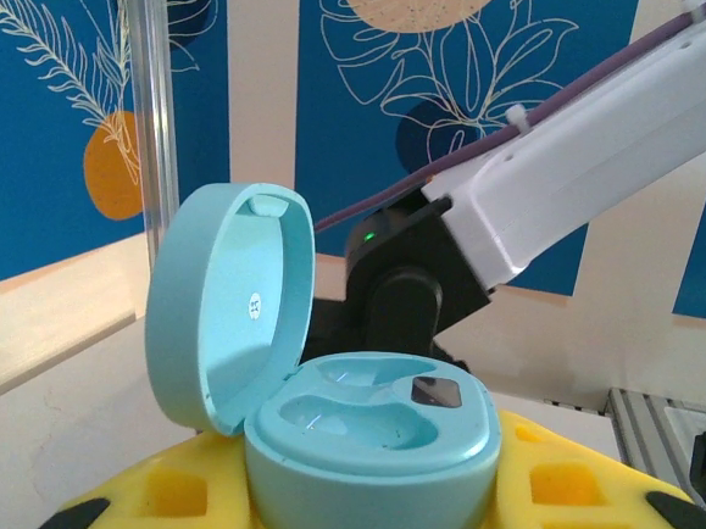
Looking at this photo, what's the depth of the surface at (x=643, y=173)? Somewhere near 222 millimeters.
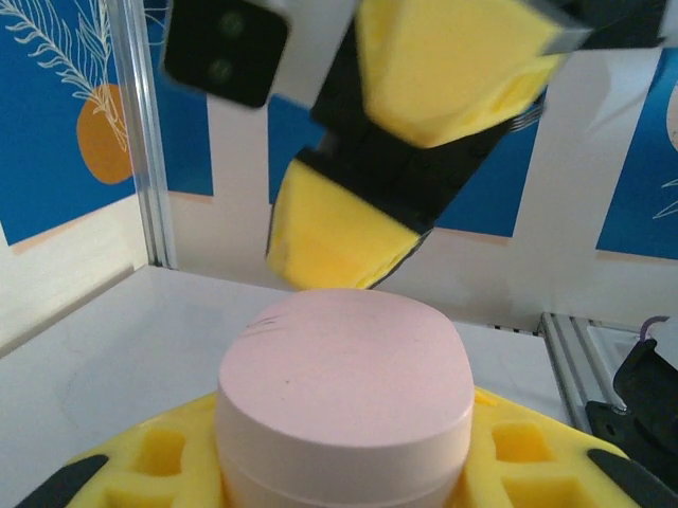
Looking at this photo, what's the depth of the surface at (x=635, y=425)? Somewhere near 403 millimeters.
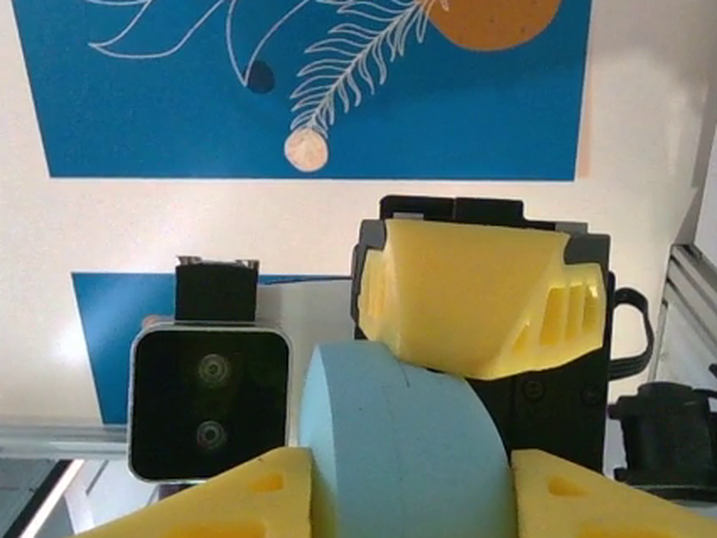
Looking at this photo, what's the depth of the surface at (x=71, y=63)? Somewhere near 745 millimeters.
